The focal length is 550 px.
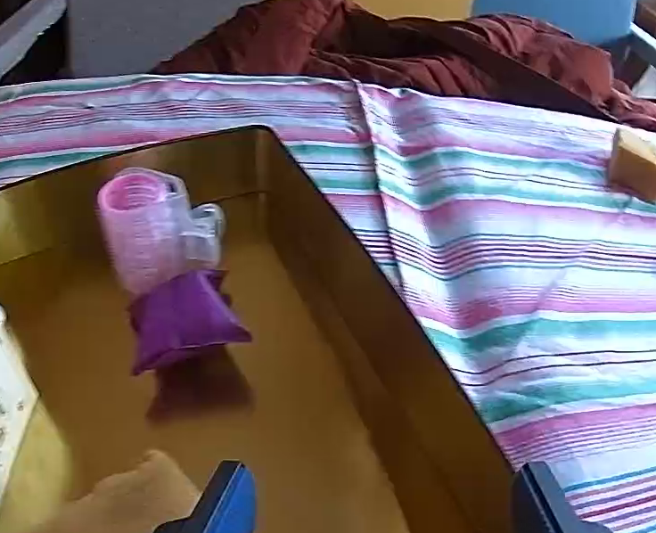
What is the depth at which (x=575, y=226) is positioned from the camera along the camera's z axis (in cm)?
37.7

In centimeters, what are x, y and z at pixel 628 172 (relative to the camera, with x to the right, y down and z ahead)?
(26.2, -8.9, 42.8)

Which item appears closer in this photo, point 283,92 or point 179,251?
point 179,251

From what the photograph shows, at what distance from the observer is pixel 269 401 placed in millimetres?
252

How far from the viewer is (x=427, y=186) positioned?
406 millimetres

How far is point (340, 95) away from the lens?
0.488 metres

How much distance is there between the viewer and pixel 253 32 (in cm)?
59.5

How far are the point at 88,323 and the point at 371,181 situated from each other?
0.214m

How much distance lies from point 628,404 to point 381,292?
153 millimetres

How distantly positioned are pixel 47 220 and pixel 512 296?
11.33 inches

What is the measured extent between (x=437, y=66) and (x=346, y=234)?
1.348ft

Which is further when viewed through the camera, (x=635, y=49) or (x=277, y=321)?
(x=635, y=49)

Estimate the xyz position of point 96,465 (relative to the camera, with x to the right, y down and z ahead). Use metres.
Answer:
(-0.106, 0.086, 0.220)

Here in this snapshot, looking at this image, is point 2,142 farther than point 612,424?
Yes

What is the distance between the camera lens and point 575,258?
0.348 metres

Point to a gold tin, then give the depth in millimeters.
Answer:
[358, 274], 258 millimeters

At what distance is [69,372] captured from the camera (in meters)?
0.255

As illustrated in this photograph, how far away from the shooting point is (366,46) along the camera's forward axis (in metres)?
0.634
